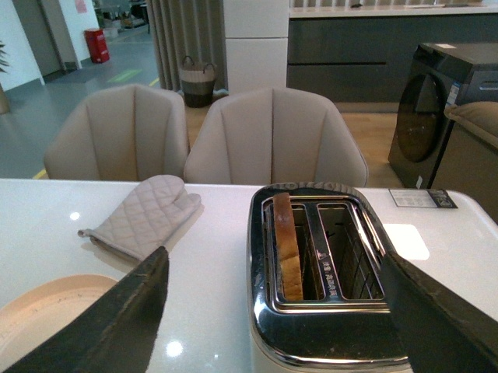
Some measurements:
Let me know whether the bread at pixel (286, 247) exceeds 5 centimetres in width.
nope
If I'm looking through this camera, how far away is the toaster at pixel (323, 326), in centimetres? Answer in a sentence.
Looking through the camera, the toaster at pixel (323, 326) is about 25.0 centimetres away.
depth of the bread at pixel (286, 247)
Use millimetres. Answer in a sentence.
The estimated depth of the bread at pixel (286, 247) from the camera is 305 millimetres.
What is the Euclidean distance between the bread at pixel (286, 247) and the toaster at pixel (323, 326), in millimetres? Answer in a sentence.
The real-world distance between the bread at pixel (286, 247) and the toaster at pixel (323, 326) is approximately 81 millimetres.
